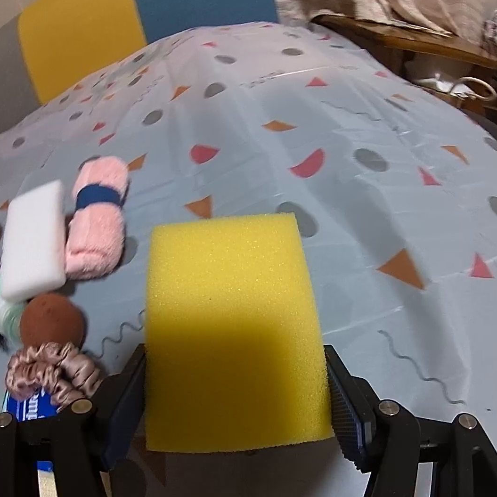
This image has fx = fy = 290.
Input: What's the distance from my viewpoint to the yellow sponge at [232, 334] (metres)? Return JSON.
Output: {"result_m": 0.101}
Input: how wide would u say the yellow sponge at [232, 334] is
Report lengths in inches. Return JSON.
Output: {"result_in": 2.5}
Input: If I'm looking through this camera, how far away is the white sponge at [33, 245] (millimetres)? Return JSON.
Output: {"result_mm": 176}
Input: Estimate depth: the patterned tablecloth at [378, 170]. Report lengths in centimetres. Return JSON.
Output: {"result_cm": 20.7}
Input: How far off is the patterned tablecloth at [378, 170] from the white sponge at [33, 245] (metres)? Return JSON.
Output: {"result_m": 0.276}
